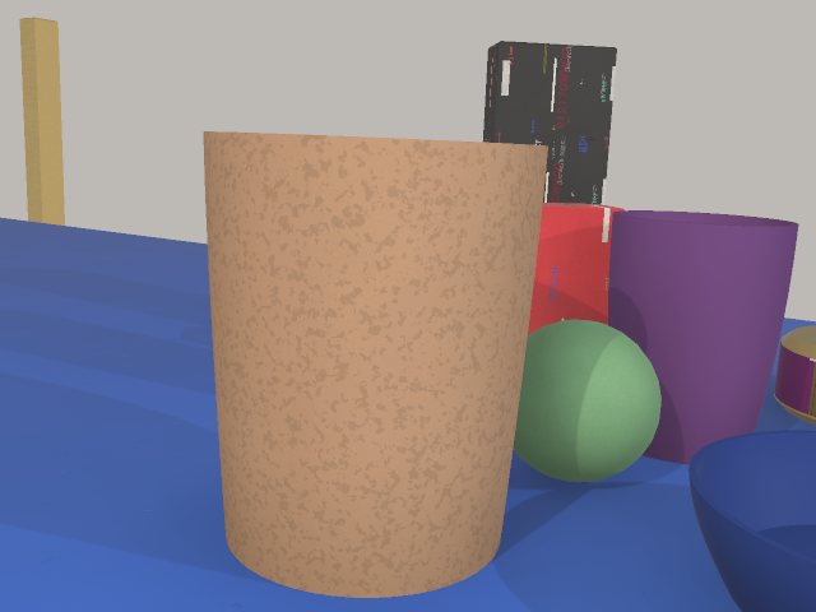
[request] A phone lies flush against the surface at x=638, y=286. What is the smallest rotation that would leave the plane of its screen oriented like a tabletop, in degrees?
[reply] 88 degrees.
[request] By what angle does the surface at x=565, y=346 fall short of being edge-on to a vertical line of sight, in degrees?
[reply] 53 degrees.
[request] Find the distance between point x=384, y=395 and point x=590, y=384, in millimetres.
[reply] 94 millimeters.
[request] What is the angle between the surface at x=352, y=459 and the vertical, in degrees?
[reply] 3 degrees.
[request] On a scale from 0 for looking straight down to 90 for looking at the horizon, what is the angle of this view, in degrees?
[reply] 79 degrees.
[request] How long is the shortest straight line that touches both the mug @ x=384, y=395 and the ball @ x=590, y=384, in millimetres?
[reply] 15 millimeters.
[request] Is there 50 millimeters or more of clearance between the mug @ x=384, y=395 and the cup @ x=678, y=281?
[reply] Yes.
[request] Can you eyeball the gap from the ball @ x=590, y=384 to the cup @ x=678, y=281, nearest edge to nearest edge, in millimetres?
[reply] 8 millimeters.
